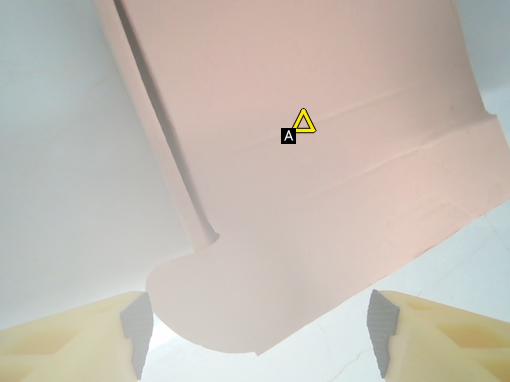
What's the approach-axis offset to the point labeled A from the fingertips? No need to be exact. About 2 inches
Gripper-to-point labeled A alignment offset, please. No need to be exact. Right: 1 inch, up: 2 inches
